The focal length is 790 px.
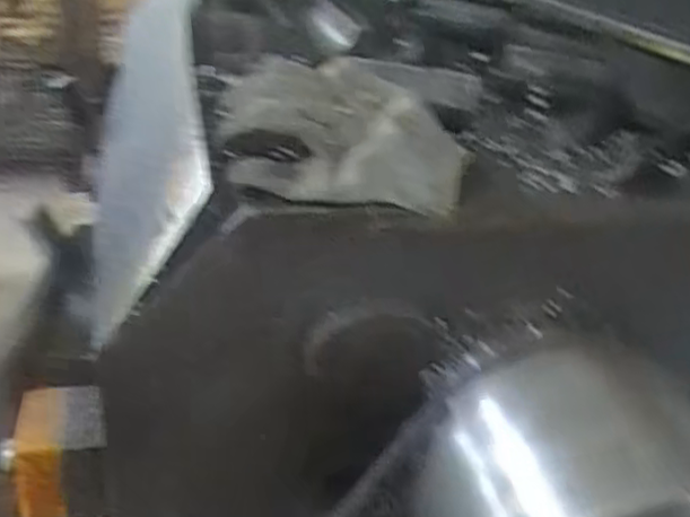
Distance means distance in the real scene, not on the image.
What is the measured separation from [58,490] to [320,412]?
20.0 cm

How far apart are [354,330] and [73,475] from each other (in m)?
0.239

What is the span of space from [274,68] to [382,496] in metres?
0.299

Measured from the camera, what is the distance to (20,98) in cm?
244.6

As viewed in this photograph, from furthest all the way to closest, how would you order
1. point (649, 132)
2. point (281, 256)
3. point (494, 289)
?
point (649, 132) → point (494, 289) → point (281, 256)

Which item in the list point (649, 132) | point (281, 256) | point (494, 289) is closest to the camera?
point (281, 256)

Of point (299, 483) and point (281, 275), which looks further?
point (299, 483)

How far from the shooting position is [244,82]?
0.562 meters

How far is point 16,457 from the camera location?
577 mm

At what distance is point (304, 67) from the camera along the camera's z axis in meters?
0.524

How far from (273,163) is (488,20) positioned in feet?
1.139

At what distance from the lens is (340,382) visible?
0.555 m

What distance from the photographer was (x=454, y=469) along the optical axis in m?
0.473

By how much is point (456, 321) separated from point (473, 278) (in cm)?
3.3

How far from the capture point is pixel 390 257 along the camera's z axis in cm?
50.7

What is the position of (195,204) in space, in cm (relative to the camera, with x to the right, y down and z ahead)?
(-8.8, -3.2, 47.1)

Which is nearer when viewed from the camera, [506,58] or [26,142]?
[506,58]

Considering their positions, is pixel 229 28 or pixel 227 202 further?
pixel 229 28

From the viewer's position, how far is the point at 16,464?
0.584 meters

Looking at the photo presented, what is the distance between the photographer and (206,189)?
462 mm

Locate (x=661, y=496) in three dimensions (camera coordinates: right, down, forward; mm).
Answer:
(160, 120, 399)

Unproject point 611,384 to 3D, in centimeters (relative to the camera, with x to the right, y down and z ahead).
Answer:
(15.5, 7.3, 46.1)

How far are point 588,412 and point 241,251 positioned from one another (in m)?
0.224
